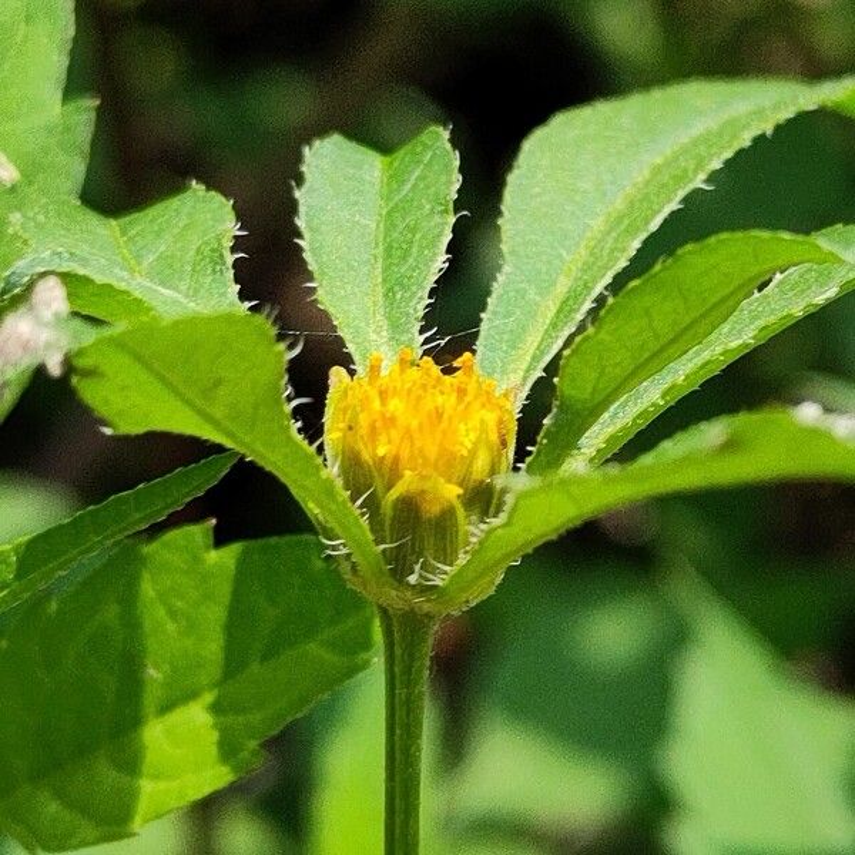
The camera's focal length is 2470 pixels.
Q: How far back from the lens is the broad green leaf at (660,328) in cm?
A: 10.6
